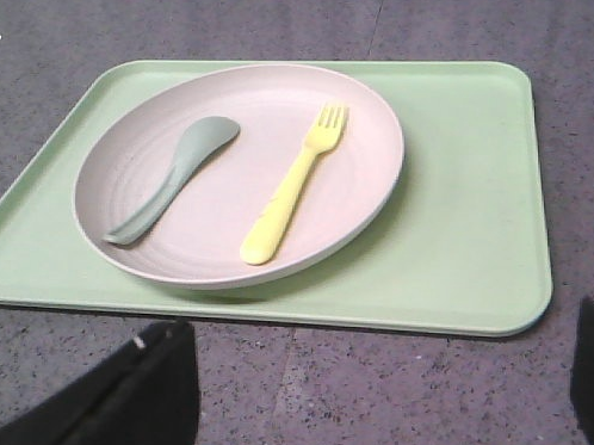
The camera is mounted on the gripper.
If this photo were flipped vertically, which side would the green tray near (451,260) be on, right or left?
right
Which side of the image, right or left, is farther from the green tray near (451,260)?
left
